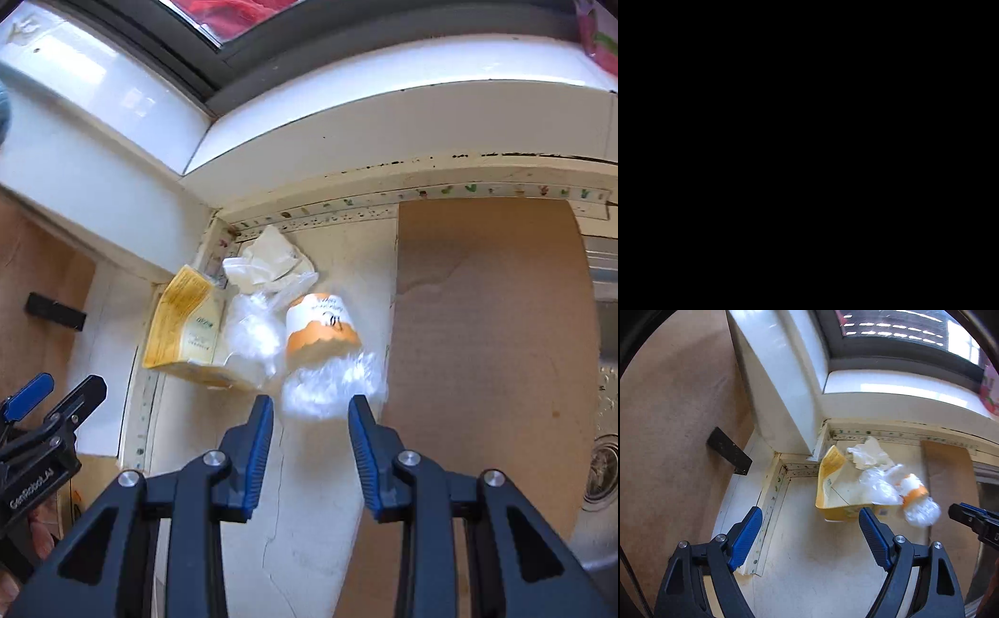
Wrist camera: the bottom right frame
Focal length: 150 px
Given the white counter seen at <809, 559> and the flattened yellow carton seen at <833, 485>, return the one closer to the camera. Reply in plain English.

The white counter is closer to the camera.

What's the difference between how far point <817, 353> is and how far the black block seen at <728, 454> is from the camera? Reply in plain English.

Point <817, 353> is farther by 8.0 cm.

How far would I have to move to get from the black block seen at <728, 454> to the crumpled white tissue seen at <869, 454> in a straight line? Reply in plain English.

Approximately 23.8 cm.

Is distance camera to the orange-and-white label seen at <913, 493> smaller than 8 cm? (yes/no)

no

